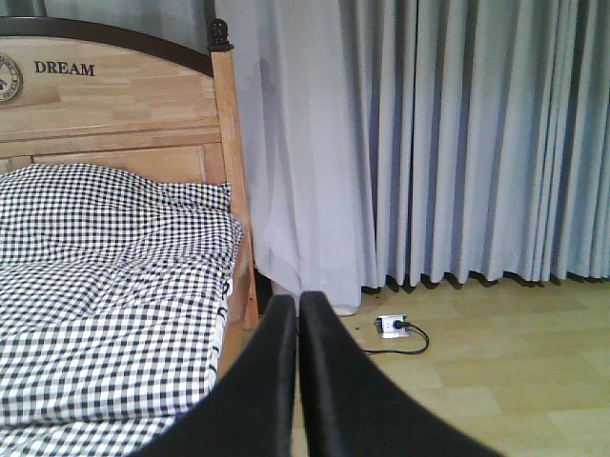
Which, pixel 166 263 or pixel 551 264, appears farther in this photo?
pixel 551 264

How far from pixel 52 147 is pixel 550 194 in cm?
187.7

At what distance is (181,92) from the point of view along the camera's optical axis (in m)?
1.573

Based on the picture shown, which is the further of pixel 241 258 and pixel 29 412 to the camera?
pixel 241 258

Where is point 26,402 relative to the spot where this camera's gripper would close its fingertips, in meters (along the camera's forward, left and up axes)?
(0.644, 0.433, -0.281)

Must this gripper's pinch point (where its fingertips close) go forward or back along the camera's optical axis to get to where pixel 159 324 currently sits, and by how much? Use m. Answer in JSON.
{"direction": "forward", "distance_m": 0.766}

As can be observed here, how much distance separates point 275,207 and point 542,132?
42.12 inches

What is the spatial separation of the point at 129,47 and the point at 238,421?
164.4cm

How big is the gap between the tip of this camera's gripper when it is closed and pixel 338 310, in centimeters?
181.7

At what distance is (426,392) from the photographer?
4.876 ft

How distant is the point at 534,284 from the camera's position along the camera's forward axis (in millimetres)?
2075

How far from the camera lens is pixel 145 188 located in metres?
1.579

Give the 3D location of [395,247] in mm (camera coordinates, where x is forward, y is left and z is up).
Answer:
(2016, -422, -163)

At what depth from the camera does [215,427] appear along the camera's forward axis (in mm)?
65

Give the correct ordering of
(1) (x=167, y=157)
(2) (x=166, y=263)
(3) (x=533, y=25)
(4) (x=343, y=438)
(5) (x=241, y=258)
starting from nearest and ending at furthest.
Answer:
(4) (x=343, y=438), (2) (x=166, y=263), (5) (x=241, y=258), (1) (x=167, y=157), (3) (x=533, y=25)

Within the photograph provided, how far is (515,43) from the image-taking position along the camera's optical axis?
176.1 centimetres

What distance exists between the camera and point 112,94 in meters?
1.566

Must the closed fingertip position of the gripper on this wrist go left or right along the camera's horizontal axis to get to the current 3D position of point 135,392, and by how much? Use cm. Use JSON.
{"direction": "left", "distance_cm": 25.9}

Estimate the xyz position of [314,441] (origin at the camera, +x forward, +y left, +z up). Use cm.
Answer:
(8.8, -0.3, -4.3)

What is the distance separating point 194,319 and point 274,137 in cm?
95.6

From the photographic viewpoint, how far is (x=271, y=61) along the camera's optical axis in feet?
5.447

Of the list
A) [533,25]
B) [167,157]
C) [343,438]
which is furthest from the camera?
[533,25]

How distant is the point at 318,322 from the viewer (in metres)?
0.099

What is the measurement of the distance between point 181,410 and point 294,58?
1235 millimetres

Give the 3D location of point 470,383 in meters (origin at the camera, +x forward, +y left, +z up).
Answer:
(1.519, -0.554, -0.555)

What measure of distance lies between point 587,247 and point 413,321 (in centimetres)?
81.8

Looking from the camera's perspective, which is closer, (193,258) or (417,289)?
(193,258)
